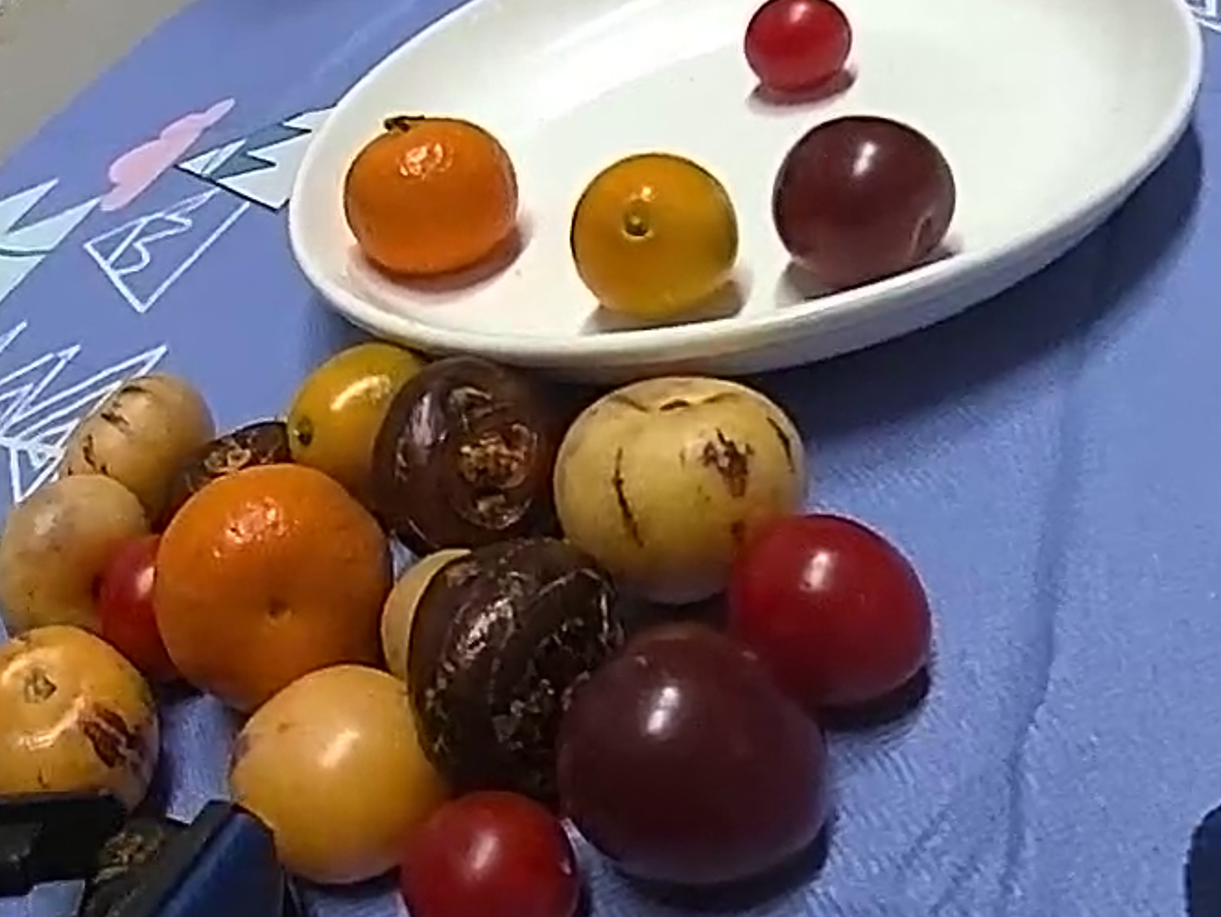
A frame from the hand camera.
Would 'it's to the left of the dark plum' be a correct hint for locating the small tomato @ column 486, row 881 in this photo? yes
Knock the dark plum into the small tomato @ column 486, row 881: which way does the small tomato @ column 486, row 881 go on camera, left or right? left
